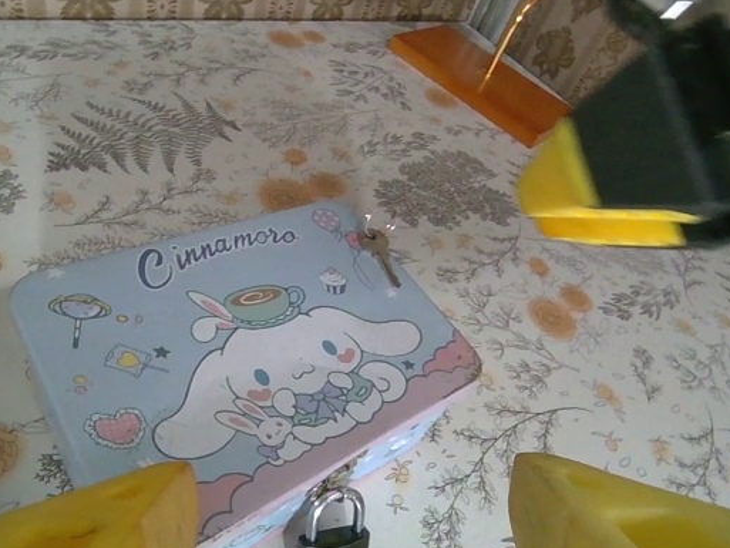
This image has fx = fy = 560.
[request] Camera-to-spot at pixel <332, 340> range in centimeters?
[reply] 24.5
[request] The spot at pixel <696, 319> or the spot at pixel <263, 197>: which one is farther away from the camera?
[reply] spot at pixel <696, 319>
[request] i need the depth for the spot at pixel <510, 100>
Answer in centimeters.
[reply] 64.0
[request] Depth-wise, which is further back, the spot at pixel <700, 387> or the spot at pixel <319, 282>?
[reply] spot at pixel <700, 387>
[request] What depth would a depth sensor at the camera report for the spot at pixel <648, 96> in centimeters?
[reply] 18.6
